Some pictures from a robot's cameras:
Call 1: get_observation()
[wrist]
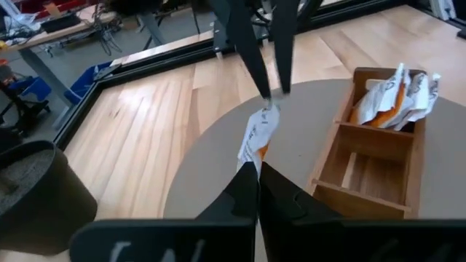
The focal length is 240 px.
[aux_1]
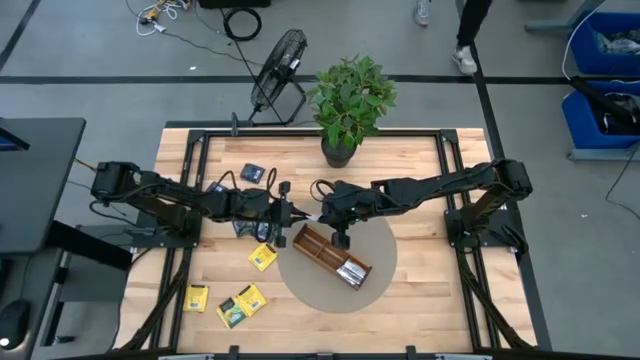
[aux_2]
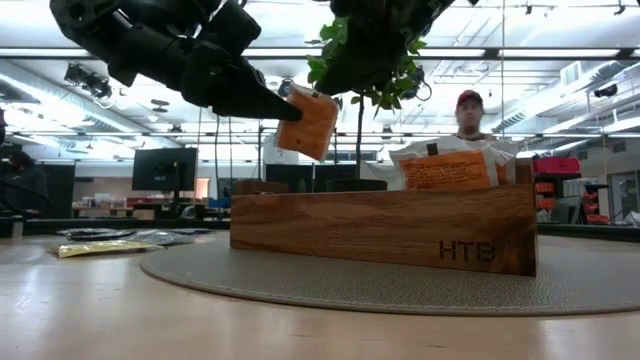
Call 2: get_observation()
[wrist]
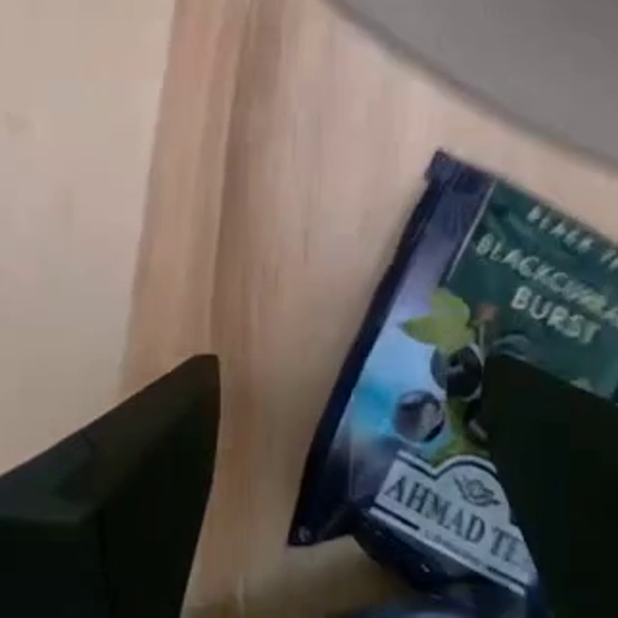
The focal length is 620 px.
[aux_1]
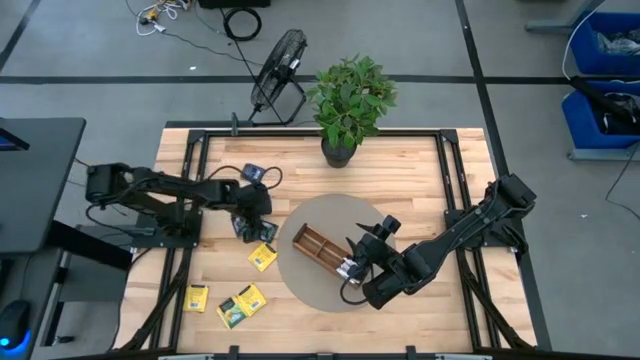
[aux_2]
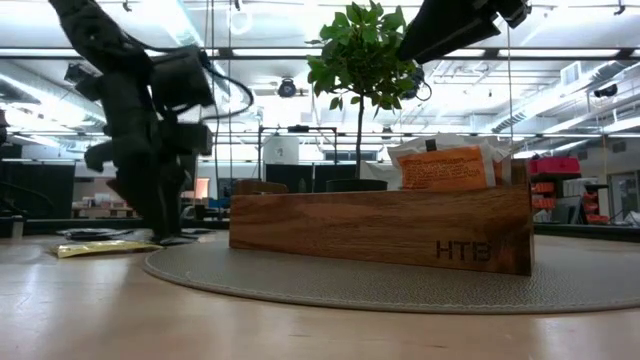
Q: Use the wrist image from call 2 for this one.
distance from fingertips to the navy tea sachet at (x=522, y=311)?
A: Approx. 0.033 metres
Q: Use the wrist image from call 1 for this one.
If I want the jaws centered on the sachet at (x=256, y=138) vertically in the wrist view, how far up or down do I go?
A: Up: 0.015 metres
